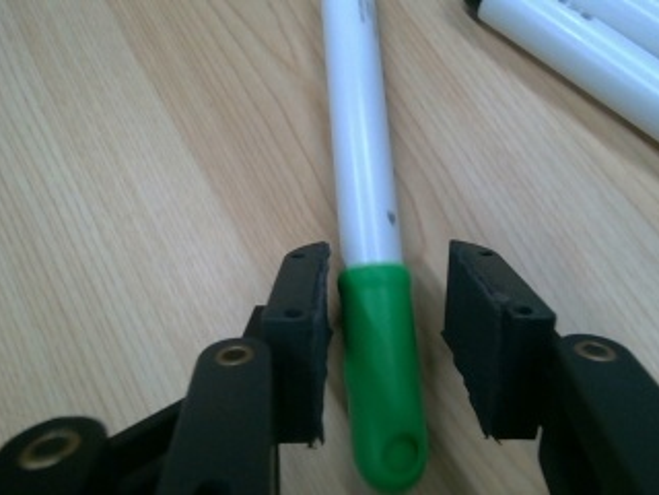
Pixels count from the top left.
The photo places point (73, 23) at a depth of 0.142 meters.
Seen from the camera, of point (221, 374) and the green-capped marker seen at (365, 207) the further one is the green-capped marker seen at (365, 207).
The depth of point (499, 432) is 0.073 meters.
